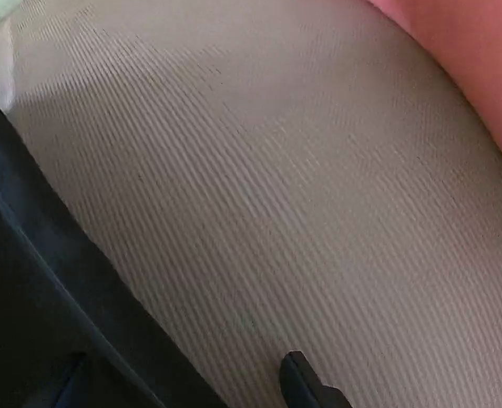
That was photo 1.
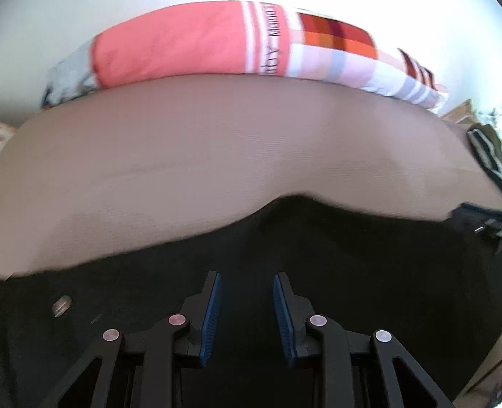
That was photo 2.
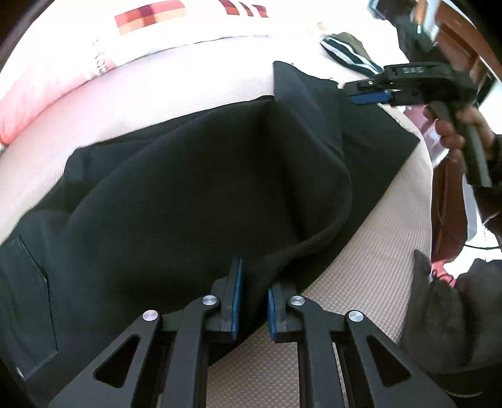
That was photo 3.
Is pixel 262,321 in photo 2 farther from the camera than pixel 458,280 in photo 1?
Yes.

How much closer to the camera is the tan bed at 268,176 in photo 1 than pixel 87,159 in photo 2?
8.5 cm.

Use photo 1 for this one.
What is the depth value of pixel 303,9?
Approx. 16.7 cm.

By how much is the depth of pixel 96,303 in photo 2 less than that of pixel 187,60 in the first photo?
5.8 cm.

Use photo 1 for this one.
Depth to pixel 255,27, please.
Approx. 16.6 cm.

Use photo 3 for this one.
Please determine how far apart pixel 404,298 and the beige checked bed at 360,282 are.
Approx. 6.9 cm.

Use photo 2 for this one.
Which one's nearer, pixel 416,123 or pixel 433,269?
Pixel 433,269.

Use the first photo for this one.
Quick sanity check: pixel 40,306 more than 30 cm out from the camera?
No.

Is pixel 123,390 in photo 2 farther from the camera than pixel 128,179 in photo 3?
No.

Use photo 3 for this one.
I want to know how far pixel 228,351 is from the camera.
Approx. 10.6 cm.

